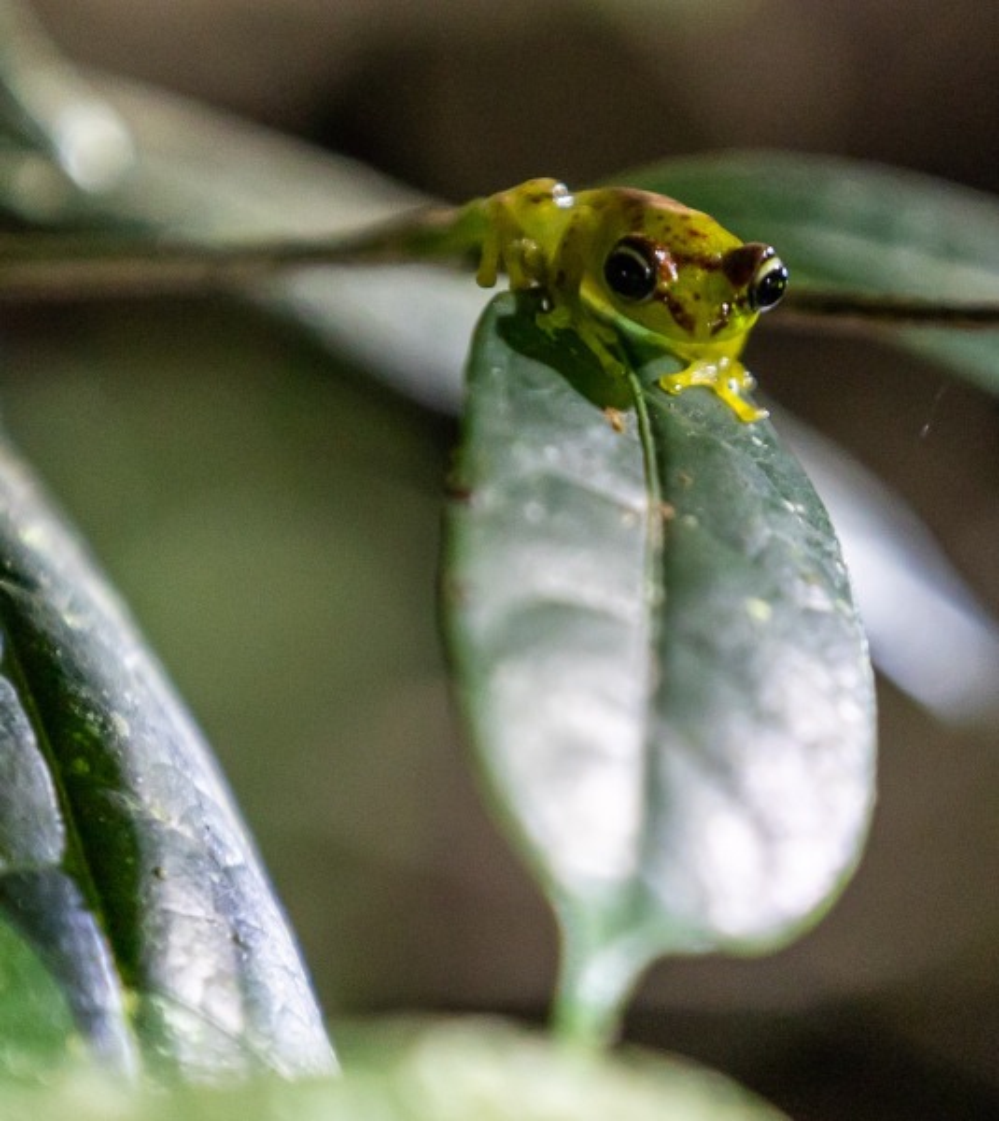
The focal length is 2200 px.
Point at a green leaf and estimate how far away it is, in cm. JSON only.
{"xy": [652, 662], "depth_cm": 14.0}
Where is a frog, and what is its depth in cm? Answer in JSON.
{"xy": [633, 279], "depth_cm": 17.6}
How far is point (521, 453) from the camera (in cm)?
14.9
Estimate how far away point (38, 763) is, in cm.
16.0
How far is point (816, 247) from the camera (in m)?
0.230
